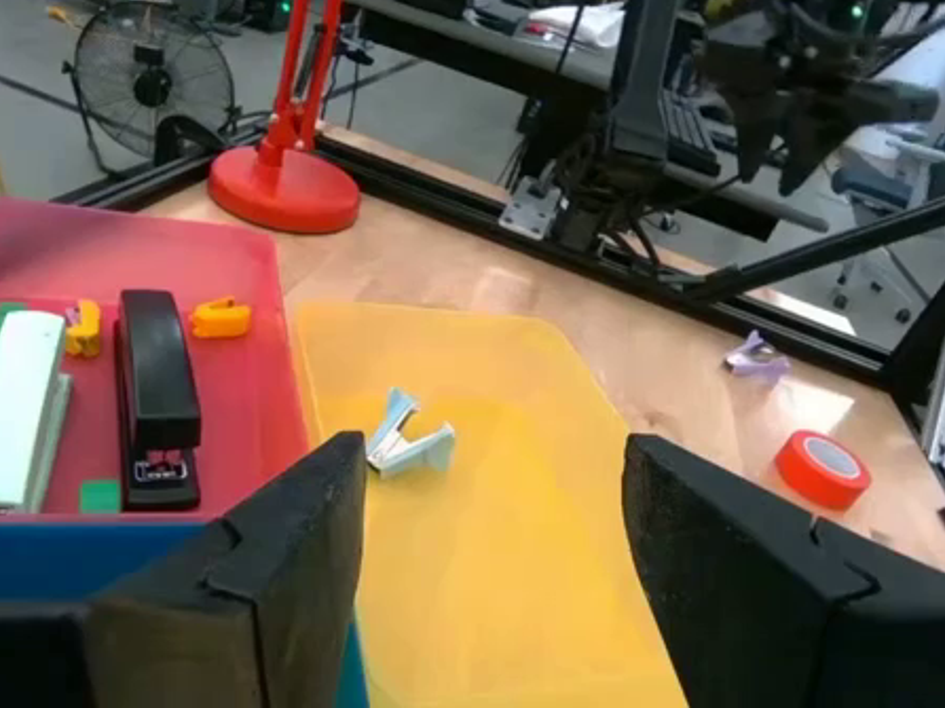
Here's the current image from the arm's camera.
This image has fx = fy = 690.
Q: Which border of the frame, left or right, lies furthest from the black stapler at (159, 389)?
A: right
B: left
A: A
Q: If the camera image is displayed rotated a half-turn, which side, left or right, would the green-and-white stapler at (11, 413) be on relative to the silver stapler remover?
A: left
B: right
A: B
Q: Someone behind the camera is looking at the black stapler at (159, 389). Which way should they turn their head to see the green-and-white stapler at (11, 413), left or right?
A: right
B: left
A: B
